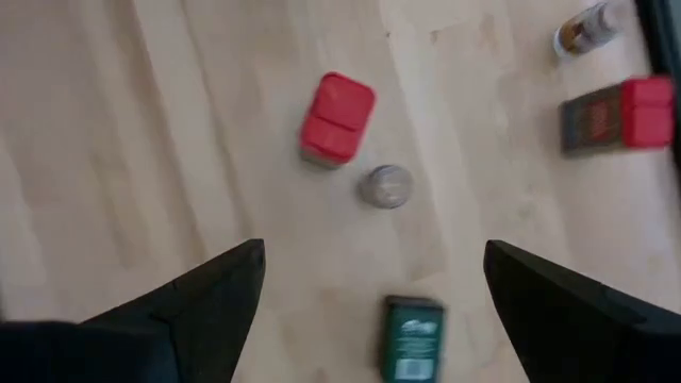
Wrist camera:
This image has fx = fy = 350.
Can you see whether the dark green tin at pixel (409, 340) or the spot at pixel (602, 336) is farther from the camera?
the dark green tin at pixel (409, 340)
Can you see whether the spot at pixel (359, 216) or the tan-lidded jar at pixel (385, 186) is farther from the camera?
the spot at pixel (359, 216)
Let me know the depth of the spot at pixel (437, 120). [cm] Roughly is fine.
approx. 36 centimetres
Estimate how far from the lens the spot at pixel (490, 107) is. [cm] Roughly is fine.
approx. 37 centimetres
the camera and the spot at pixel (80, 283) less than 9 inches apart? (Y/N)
N
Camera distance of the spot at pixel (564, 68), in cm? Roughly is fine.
approx. 38 centimetres
